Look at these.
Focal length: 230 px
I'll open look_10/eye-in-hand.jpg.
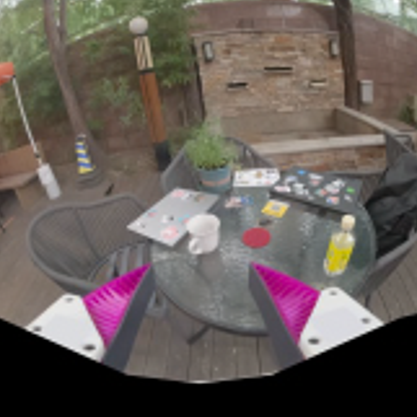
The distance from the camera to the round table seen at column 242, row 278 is 0.58 m.
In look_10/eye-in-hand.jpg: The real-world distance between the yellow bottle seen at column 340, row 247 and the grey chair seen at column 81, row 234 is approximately 1.17 m.
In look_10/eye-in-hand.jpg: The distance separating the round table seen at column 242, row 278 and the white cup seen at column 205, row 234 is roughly 0.16 m.
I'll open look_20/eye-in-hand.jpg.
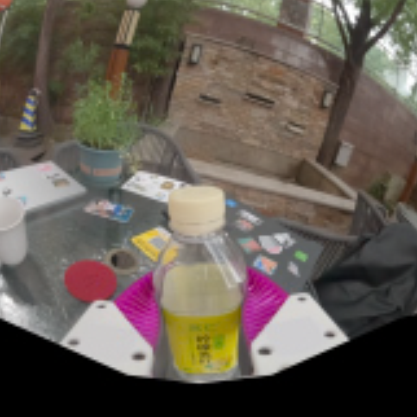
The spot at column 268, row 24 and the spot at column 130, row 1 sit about 2.17 m from each other.
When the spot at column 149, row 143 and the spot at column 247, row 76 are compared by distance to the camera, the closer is the spot at column 149, row 143.
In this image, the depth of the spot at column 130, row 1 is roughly 1.53 m.
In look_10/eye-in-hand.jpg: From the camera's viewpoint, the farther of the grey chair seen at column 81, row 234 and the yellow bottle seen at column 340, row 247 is the grey chair.
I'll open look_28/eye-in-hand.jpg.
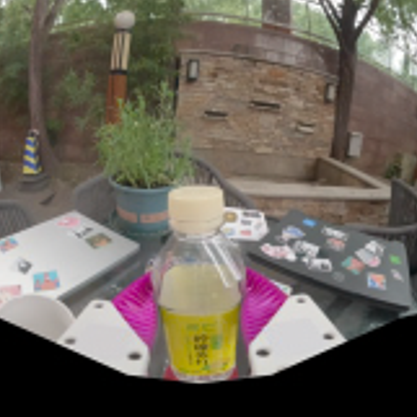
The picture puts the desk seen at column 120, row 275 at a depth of 0.34 m.
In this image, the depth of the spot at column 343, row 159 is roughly 3.54 m.
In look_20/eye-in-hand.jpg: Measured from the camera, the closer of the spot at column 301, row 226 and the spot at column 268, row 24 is the spot at column 301, row 226.
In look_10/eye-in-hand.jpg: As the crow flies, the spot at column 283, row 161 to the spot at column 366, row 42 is 3.69 m.
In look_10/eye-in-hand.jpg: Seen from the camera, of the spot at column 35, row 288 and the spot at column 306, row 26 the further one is the spot at column 306, row 26.
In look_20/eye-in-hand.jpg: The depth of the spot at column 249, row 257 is 0.46 m.
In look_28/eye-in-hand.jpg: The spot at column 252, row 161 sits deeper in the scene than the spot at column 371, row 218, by 1.48 m.
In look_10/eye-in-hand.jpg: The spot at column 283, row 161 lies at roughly 2.02 m from the camera.
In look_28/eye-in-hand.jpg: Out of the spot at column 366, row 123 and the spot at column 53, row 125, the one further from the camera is the spot at column 366, row 123.
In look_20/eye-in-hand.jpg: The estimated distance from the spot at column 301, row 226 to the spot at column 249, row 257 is 0.37 m.
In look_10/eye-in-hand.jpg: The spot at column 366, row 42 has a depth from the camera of 2.61 m.
